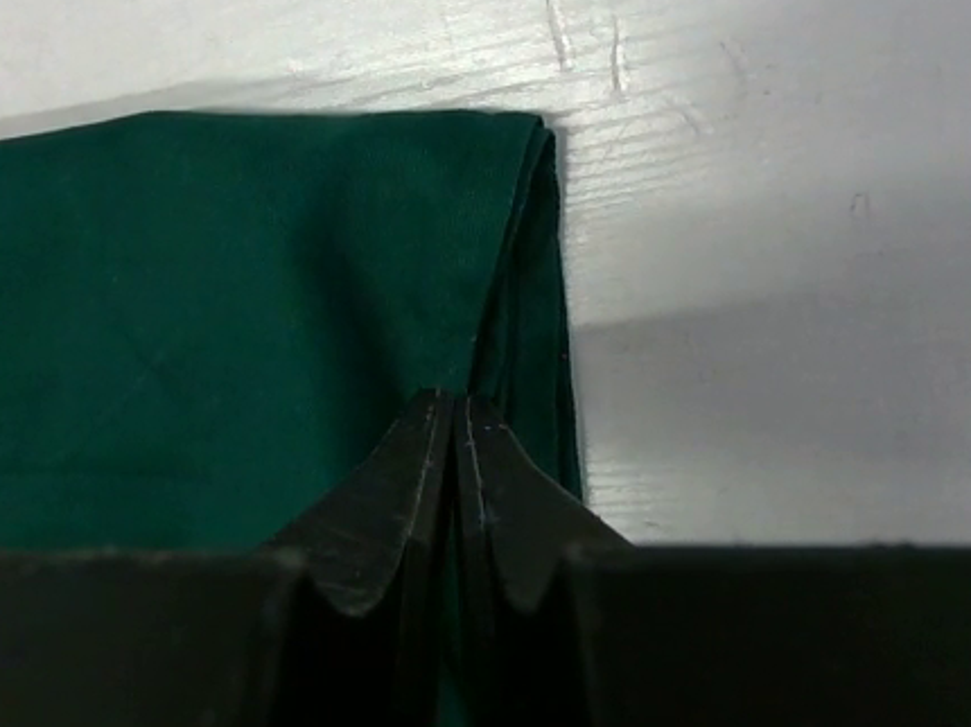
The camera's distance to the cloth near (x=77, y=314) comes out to 0.186 meters.
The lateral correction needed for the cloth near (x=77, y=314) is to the left.
